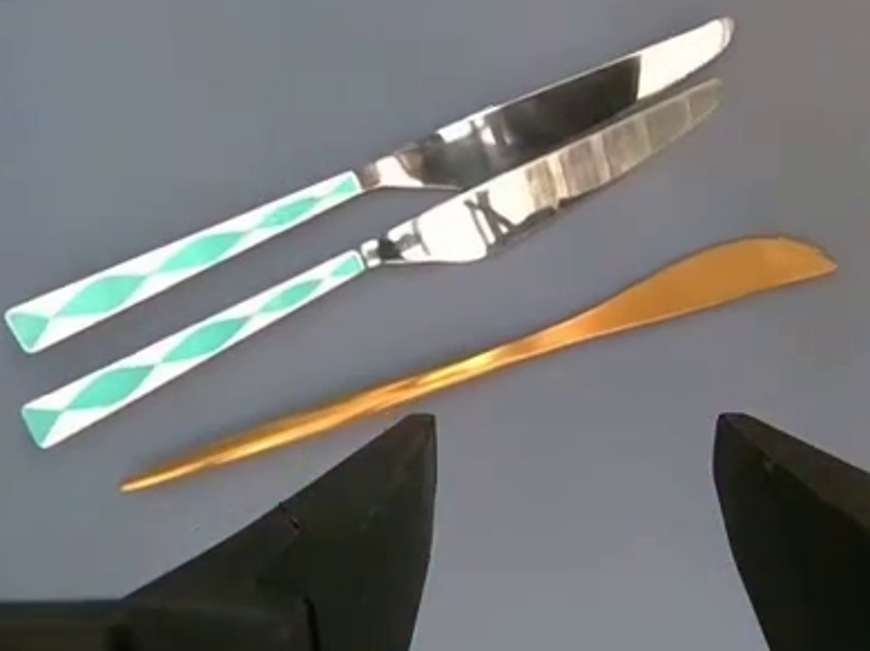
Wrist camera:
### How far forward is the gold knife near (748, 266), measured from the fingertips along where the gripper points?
About 0.094 metres, forward only.

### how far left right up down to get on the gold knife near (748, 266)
0.050 metres to the right and 0.002 metres up in the gripper's frame.

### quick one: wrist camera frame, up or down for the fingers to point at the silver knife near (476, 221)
Go up to aim at the silver knife near (476, 221).

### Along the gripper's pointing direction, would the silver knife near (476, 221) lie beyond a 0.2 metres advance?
nope

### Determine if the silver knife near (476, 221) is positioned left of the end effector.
yep

